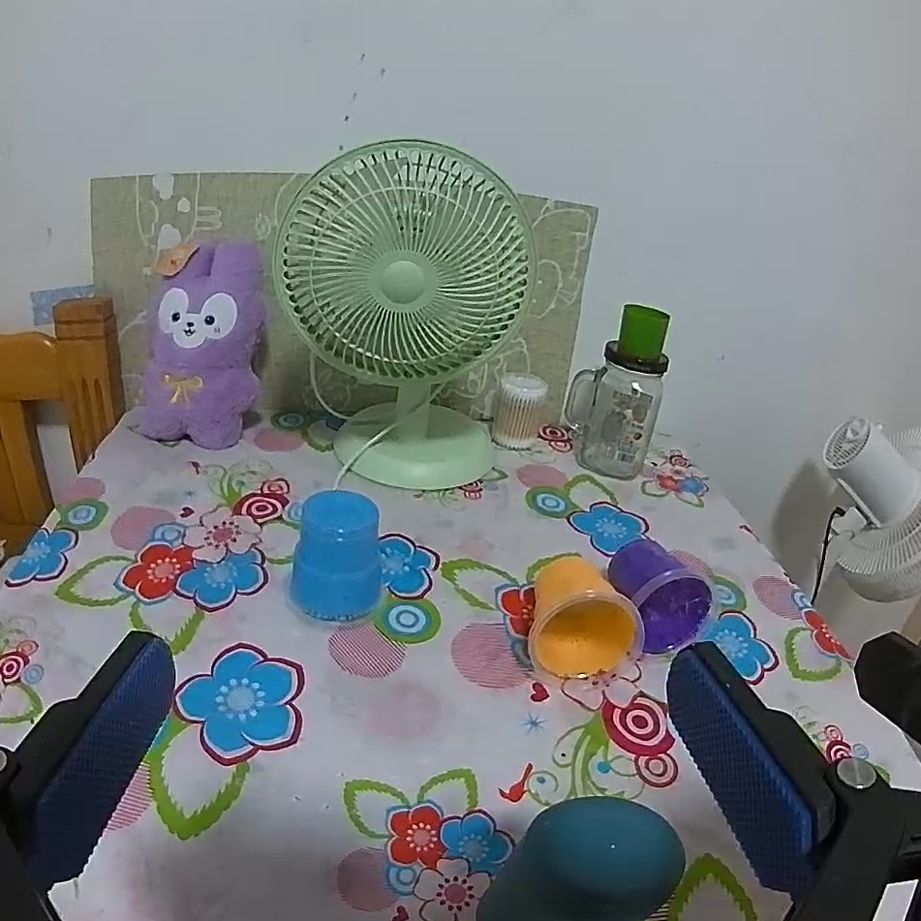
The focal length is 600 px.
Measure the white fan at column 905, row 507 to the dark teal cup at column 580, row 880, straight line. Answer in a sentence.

The distance is about 31.9 inches.

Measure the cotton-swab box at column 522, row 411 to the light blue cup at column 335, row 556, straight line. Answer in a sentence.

The distance is about 13.9 inches.

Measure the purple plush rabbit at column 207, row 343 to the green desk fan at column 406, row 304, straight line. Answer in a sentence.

The distance is about 9.5 inches.

